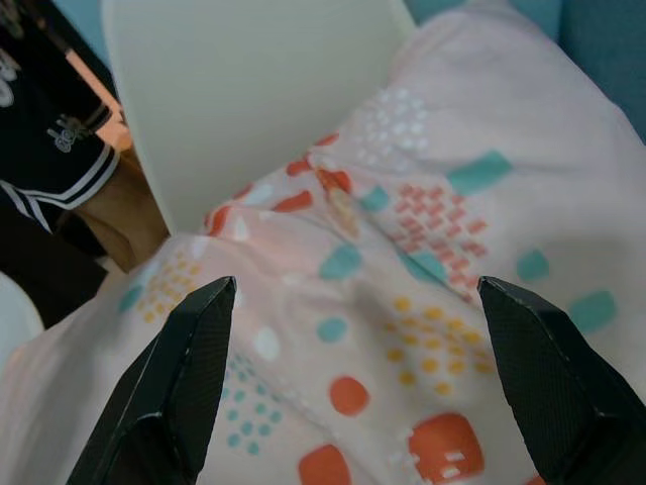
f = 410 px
camera range to the spot at [154, 456]: 69 millimetres.
the spot at [223, 345]-the spot at [144, 148] closer to camera: The spot at [223, 345].
viewer distance to the spot at [121, 57]: 305 millimetres.
lens-to-spot at [546, 373] distance: 84 millimetres.
the spot at [163, 334] depth (from camera): 82 millimetres.
